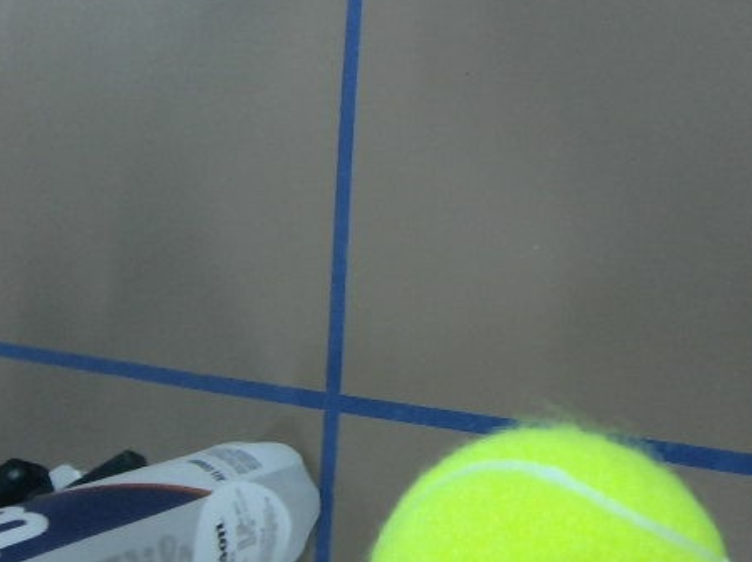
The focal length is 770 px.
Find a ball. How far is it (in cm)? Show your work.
Pixel: (558, 514)
Opposite edges: (391, 515), (707, 515)
Span in the image = 707 - 391 = 316 px
Actual span ~ 5.4 cm
Depth = focal length * actual span / span in the image = 770 * 5.4 / 316 = 13.2 cm
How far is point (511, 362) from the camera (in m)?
0.399
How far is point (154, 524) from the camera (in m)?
0.321
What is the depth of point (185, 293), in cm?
48.3
